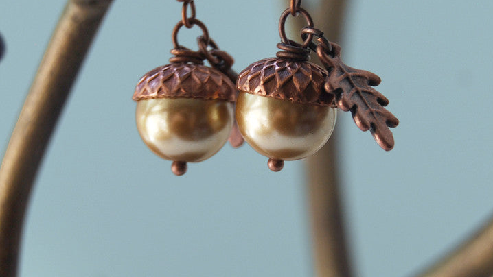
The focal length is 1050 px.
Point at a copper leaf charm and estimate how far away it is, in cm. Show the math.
Position in the image: (359, 96)
Edges: (322, 46), (392, 148)
Size in the image = √((392 - 322)² + (148 - 46)²) = 124 px
Real size ≈ 1.5 cm
Distance from the camera = focal length × real size / size in the image = 1050 × 1.5 / 124 = 12.7 cm
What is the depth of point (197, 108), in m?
0.14
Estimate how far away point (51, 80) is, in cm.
14.7
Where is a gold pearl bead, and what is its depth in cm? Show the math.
Position in the image: (283, 125)
Edges: (235, 117), (331, 134)
Size in the image = √((331 - 235)² + (134 - 117)²) = 97 px
Real size ≈ 1.2 cm
Distance from the camera = focal length × real size / size in the image = 1050 × 1.2 / 97 = 13.0 cm
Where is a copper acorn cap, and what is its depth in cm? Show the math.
Position in the image: (185, 83)
Edges: (138, 82), (234, 85)
Size in the image = √((234 - 138)² + (85 - 82)²) = 96 px
Real size ≈ 1.3 cm
Distance from the camera = focal length × real size / size in the image = 1050 × 1.3 / 96 = 14.2 cm
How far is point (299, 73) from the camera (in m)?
0.13
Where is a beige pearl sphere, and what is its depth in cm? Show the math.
Position in the image: (184, 127)
Edges: (137, 125), (231, 128)
Size in the image = √((231 - 137)² + (128 - 125)²) = 94 px
Real size ≈ 1.2 cm
Distance from the camera = focal length × real size / size in the image = 1050 × 1.2 / 94 = 13.4 cm
